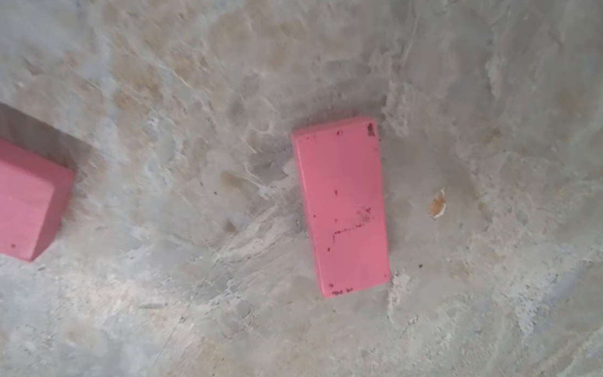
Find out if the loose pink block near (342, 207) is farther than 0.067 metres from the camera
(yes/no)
yes
